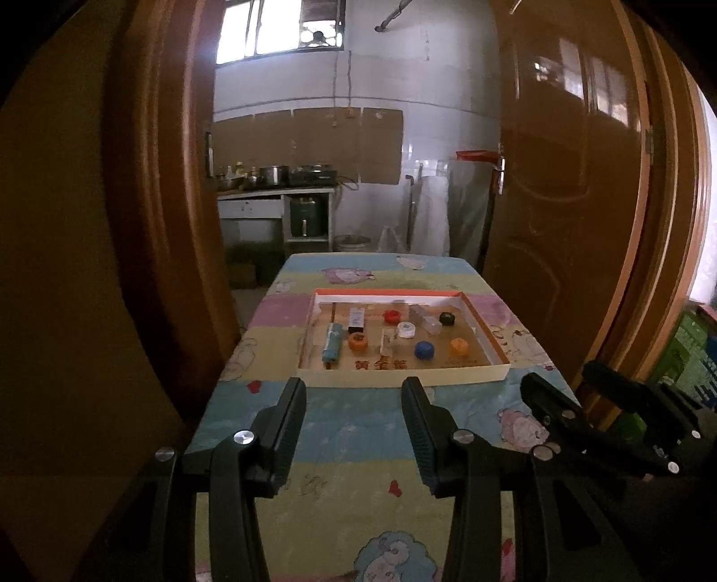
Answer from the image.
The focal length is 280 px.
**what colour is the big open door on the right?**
dark reddish brown

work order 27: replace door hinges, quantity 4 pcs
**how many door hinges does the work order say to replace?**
the work order says to replace 4 door hinges.

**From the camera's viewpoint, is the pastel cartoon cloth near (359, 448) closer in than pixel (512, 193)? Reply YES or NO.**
YES

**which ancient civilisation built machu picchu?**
machu picchu was built by the inca.

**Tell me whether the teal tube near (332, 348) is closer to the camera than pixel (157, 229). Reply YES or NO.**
NO

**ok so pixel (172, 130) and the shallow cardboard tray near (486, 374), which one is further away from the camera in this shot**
the shallow cardboard tray near (486, 374)

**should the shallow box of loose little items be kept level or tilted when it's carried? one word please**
level

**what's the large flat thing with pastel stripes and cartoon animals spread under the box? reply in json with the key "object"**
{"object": "tablecloth"}

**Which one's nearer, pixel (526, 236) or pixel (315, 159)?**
pixel (526, 236)

